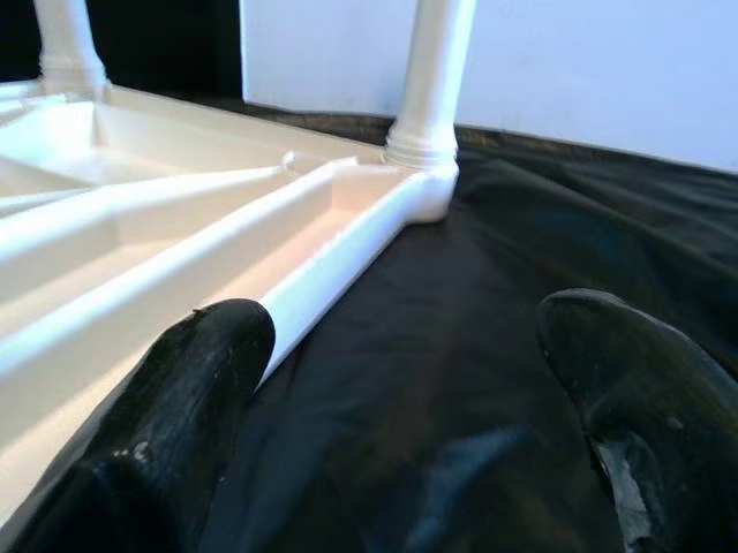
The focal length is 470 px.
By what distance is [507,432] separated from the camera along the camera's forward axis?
0.163 m

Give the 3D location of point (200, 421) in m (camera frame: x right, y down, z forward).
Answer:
(-0.024, 0.021, 0.064)

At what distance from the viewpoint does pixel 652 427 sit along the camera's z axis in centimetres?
6.5

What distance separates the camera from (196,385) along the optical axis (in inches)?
2.57

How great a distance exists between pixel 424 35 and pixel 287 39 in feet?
1.134

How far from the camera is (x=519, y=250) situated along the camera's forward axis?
28.9 cm

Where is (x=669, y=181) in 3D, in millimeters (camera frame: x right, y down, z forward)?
(277, -83, 428)

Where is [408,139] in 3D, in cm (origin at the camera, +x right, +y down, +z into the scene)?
(2.5, -8.5, 30.1)

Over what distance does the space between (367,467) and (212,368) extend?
93 millimetres

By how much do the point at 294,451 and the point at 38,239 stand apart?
0.149 m

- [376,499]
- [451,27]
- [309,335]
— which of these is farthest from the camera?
[451,27]

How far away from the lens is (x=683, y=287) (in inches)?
10.17

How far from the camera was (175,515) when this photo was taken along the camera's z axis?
0.060 metres

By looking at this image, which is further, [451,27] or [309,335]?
[451,27]

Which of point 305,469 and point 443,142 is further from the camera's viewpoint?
point 443,142

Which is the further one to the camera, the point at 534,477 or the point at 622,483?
the point at 534,477

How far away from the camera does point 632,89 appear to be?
0.547m

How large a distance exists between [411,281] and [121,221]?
15.0 cm

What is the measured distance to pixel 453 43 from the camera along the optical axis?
0.924 ft

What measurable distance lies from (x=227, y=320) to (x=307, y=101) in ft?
1.842

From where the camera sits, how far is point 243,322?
8.4cm

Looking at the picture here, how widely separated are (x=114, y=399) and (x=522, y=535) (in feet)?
0.392

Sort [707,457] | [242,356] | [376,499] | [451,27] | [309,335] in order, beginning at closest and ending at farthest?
[707,457]
[242,356]
[376,499]
[309,335]
[451,27]
